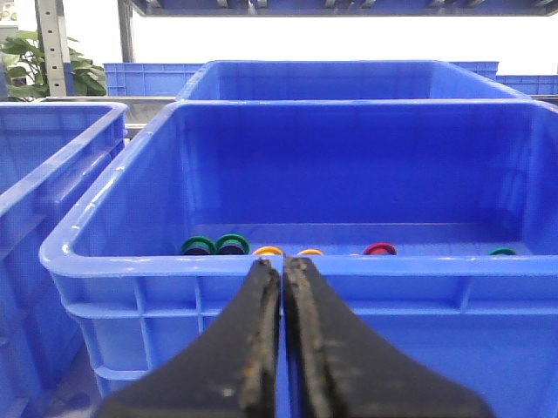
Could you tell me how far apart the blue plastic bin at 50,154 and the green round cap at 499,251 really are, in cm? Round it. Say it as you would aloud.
Fifty-one centimetres.
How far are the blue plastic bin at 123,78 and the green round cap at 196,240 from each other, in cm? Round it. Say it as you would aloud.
One hundred twenty-four centimetres.
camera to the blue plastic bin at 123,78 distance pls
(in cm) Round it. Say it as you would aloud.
One hundred fifty-two centimetres.
